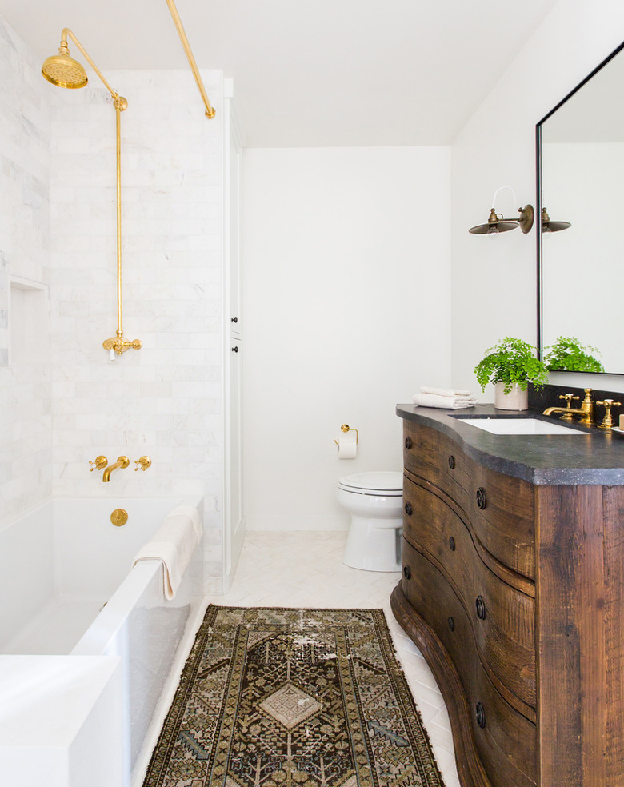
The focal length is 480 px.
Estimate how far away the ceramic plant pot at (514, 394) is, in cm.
201.2
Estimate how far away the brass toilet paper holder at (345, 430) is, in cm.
305.1
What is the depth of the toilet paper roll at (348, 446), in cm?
302.3
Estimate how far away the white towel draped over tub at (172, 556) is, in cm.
178.6
